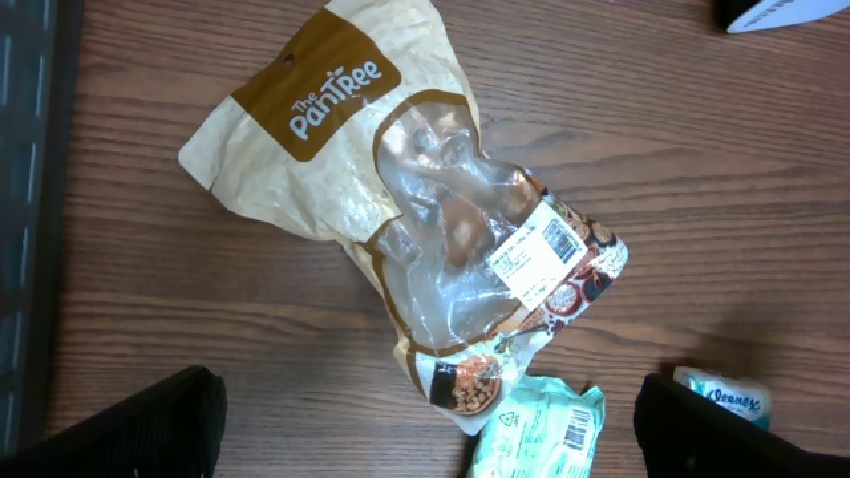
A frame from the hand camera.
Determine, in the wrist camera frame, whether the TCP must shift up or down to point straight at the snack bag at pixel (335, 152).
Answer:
up
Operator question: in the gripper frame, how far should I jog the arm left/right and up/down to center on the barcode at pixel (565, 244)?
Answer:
right 3.0 in / down 1.3 in
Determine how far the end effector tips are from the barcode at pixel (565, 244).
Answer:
approximately 6.4 in
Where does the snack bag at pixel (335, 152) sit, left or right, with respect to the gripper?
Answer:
left
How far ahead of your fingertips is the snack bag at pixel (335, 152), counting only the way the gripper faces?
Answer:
approximately 4.9 in
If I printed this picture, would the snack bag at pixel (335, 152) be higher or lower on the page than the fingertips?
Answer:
higher
